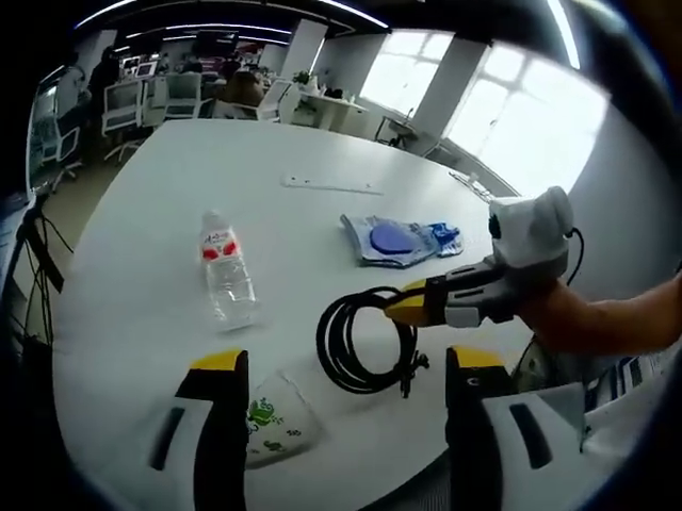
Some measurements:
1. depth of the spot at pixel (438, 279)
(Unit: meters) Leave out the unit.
0.220
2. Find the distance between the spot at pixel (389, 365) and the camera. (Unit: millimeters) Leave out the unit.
262
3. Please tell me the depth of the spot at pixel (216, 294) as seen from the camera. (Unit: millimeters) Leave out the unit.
210
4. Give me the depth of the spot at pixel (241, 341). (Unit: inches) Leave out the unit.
8.6
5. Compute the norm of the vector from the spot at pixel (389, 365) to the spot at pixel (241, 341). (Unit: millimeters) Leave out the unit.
185
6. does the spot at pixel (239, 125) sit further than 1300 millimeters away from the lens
No
